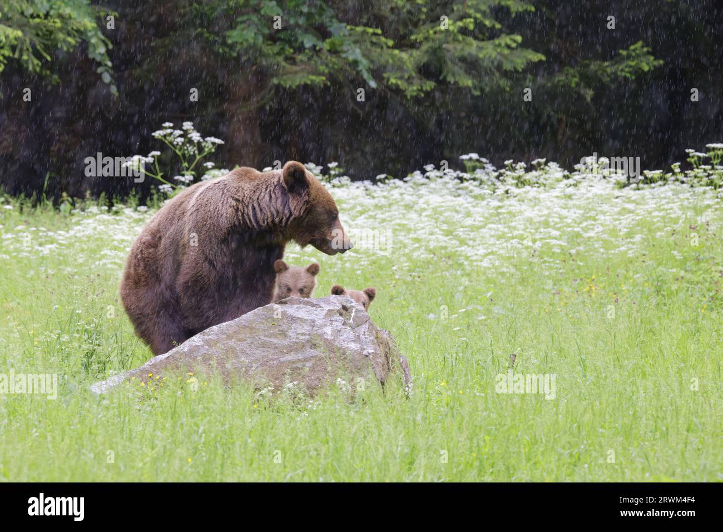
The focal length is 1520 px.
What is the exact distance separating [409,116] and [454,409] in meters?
29.2

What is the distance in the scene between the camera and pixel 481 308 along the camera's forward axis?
53.0ft

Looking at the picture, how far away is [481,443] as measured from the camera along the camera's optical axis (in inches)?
326

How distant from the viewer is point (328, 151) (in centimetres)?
3728

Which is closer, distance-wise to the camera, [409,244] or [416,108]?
[409,244]

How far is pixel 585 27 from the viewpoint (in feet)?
124

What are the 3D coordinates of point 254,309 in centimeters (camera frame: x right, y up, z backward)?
(-84, -34, -1195)

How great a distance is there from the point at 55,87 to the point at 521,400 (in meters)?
26.5

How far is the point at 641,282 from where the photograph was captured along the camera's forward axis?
705 inches

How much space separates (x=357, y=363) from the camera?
996 centimetres

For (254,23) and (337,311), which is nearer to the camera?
(337,311)

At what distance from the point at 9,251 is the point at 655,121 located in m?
21.6

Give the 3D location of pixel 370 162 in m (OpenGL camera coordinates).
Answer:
(0.22, 2.61, -38.31)

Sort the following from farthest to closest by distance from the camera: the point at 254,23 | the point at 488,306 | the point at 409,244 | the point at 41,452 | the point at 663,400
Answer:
1. the point at 254,23
2. the point at 409,244
3. the point at 488,306
4. the point at 663,400
5. the point at 41,452

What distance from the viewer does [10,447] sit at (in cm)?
777

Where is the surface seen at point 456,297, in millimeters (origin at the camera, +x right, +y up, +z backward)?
(1095, -363, -17547)

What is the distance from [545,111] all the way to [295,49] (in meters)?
6.98

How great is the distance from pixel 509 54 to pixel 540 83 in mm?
4155

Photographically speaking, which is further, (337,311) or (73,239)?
(73,239)

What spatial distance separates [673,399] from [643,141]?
3127cm

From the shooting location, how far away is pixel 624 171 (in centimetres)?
3237

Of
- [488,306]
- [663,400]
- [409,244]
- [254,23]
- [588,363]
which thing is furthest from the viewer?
[254,23]

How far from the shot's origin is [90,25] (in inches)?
1017
